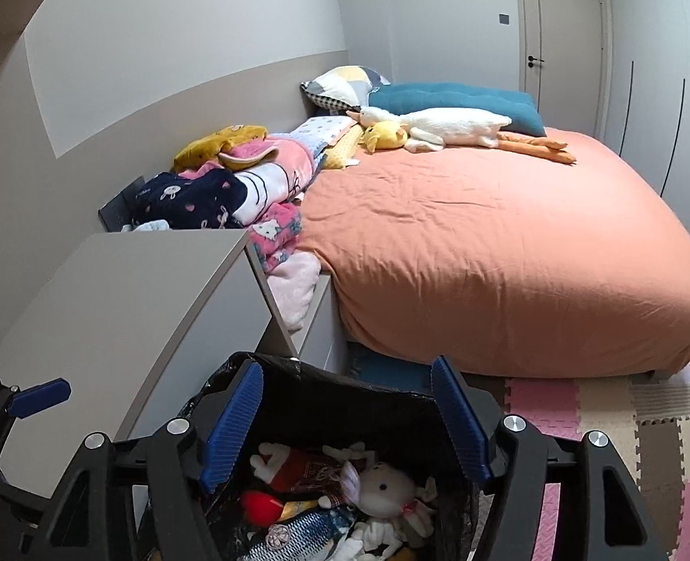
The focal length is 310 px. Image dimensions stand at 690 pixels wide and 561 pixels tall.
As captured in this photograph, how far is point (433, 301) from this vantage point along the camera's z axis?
790 millimetres

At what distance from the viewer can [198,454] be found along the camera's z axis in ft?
0.217

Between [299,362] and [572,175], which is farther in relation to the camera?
[572,175]

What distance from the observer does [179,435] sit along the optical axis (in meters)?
0.068

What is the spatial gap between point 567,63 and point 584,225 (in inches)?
91.03

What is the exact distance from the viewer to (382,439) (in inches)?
14.80

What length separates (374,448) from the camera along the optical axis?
415 millimetres

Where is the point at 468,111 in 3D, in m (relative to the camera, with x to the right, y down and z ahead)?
(0.610, -0.844, 1.291)

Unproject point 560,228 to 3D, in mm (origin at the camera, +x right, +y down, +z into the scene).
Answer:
(673, -166, 794)

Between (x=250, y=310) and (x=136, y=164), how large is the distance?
0.592m

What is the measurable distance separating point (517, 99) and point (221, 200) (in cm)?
184.8

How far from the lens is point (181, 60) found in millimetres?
712

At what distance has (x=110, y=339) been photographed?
0.308m

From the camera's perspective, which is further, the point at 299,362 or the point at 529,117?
the point at 529,117

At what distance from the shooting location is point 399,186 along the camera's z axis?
1061 millimetres

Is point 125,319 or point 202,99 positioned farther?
point 202,99

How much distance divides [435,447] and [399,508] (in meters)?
0.116
